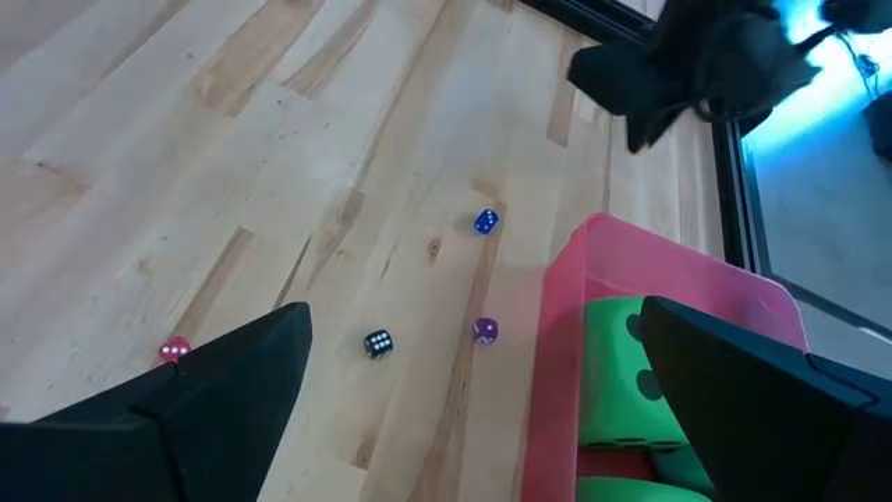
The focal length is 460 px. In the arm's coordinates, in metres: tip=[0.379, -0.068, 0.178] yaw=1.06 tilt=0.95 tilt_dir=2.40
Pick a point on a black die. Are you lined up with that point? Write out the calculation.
Black die: at (379, 342)
Spot straight below the gripper: (365, 445)
Offset right in the image ≈ 0.002 m
Offset up in the image ≈ 0.056 m
Image right, in the arm's axes = (cos(yaw), sin(yaw)) = (cos(1.06), sin(1.06)) = (0.489, 0.872)
Image up, in the arm's axes = (-sin(yaw), cos(yaw)) = (-0.872, 0.489)
Move = offset right * image right + offset up * image up = 0.002 * (0.489, 0.872) + 0.056 * (-0.872, 0.489) = (-0.048, 0.029) m
Target = tip + move = (0.379, -0.068) + (-0.048, 0.029) = (0.331, -0.039) m
Length of the move = sqrt((-0.048)^2 + 0.029^2) = 0.056 m
Lined up (within 0.02 m)? 0.056 >= 0.02, so no
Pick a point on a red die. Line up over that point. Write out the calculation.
Red die: at (177, 342)
Spot straight below the gripper: (365, 445)
Offset right in the image ≈ -0.109 m
Offset up in the image ≈ 0.045 m
Image right, in the arm's axes = (cos(yaw), sin(yaw)) = (cos(1.06), sin(1.06)) = (0.489, 0.872)
Image up, in the arm's axes = (-sin(yaw), cos(yaw)) = (-0.872, 0.489)
Move = offset right * image right + offset up * image up = -0.109 * (0.489, 0.872) + 0.045 * (-0.872, 0.489) = (-0.093, -0.073) m
Target = tip + move = (0.379, -0.068) + (-0.093, -0.073) = (0.286, -0.141) m
Length of the move = sqrt((-0.093)^2 + (-0.073)^2) = 0.118 m
Already lined up (within 0.02 m)? 0.118 >= 0.02, so no
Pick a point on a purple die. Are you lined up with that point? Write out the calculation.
Purple die: at (484, 325)
Spot straight below the gripper: (365, 445)
Offset right in the image ≈ 0.072 m
Offset up in the image ≈ 0.077 m
Image right, in the arm's axes = (cos(yaw), sin(yaw)) = (cos(1.06), sin(1.06)) = (0.489, 0.872)
Image up, in the arm's axes = (-sin(yaw), cos(yaw)) = (-0.872, 0.489)
Move = offset right * image right + offset up * image up = 0.072 * (0.489, 0.872) + 0.077 * (-0.872, 0.489) = (-0.032, 0.100) m
Target = tip + move = (0.379, -0.068) + (-0.032, 0.100) = (0.347, 0.032) m
Length of the move = sqrt((-0.032)^2 + 0.100^2) = 0.105 m
Lined up (within 0.02 m)? 0.105 >= 0.02, so no
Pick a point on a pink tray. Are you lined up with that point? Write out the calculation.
Pink tray: at (618, 260)
Spot straight below the gripper: (365, 445)
Offset right in the image ≈ 0.177 m
Offset up in the image ≈ 0.135 m
Image right, in the arm's axes = (cos(yaw), sin(yaw)) = (cos(1.06), sin(1.06)) = (0.489, 0.872)
Image up, in the arm's axes = (-sin(yaw), cos(yaw)) = (-0.872, 0.489)
Move = offset right * image right + offset up * image up = 0.177 * (0.489, 0.872) + 0.135 * (-0.872, 0.489) = (-0.031, 0.220) m
Target = tip + move = (0.379, -0.068) + (-0.031, 0.220) = (0.348, 0.152) m
Length of the move = sqrt((-0.031)^2 + 0.220^2) = 0.222 m
Lined up (within 0.02 m)? 0.222 >= 0.02, so no
